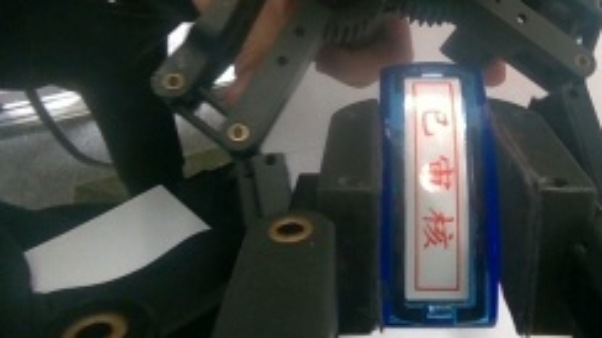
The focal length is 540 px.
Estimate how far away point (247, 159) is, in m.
0.14
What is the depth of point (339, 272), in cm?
7.8
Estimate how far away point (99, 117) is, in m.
0.46
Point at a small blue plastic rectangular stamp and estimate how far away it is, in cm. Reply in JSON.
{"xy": [440, 176], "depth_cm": 9.0}
